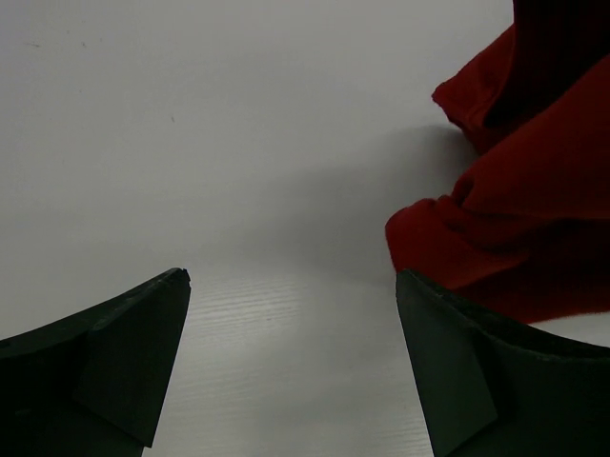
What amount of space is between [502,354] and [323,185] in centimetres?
30.3

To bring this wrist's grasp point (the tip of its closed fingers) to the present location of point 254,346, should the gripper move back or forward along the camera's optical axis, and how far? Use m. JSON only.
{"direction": "forward", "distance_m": 0.172}

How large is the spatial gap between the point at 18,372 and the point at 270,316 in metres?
0.27

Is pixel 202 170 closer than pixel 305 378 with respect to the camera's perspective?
No

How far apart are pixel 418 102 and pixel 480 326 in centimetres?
35.3

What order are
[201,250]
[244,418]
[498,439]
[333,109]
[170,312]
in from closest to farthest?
[498,439] < [170,312] < [244,418] < [201,250] < [333,109]

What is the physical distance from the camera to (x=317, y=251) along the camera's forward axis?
1.132 feet

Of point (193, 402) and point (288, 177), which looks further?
point (288, 177)

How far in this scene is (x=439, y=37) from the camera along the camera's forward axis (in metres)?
0.41

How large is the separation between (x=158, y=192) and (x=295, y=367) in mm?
209

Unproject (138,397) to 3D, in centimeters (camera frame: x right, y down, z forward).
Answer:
(-4.8, 4.7, 10.6)

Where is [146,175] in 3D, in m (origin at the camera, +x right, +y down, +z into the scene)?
(-0.158, -0.057, 0.364)

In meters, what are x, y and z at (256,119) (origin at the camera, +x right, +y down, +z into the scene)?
(-0.052, -0.118, 0.383)

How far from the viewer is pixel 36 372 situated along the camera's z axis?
0.07 metres

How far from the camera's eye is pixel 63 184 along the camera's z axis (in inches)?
14.22

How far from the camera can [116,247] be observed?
0.34 metres

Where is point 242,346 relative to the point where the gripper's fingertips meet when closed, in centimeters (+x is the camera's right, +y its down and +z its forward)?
(-5.0, 8.1, 17.2)

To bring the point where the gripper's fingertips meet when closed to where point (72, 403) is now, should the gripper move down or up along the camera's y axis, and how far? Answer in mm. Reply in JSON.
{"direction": "down", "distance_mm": 19}

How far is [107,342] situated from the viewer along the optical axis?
0.294 ft

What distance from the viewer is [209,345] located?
1.052 ft

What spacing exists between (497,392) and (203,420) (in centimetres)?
28.9

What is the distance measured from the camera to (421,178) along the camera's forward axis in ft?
1.21

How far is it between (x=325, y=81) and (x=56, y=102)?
284 millimetres

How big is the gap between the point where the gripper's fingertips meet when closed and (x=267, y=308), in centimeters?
19.0

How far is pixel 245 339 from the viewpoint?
32.3cm

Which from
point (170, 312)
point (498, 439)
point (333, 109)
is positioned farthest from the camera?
point (333, 109)

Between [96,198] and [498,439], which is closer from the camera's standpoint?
[498,439]
